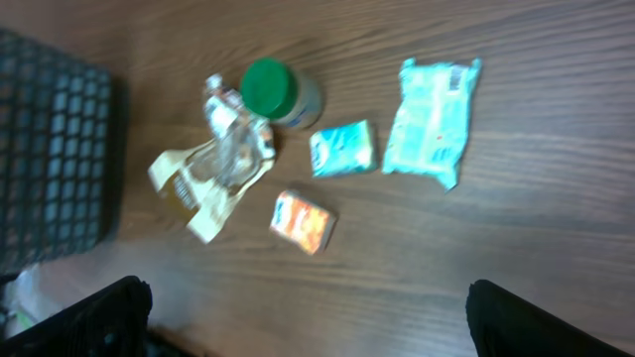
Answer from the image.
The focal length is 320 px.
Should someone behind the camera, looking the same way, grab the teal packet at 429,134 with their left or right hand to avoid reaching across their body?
right
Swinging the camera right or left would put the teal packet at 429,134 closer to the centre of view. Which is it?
right
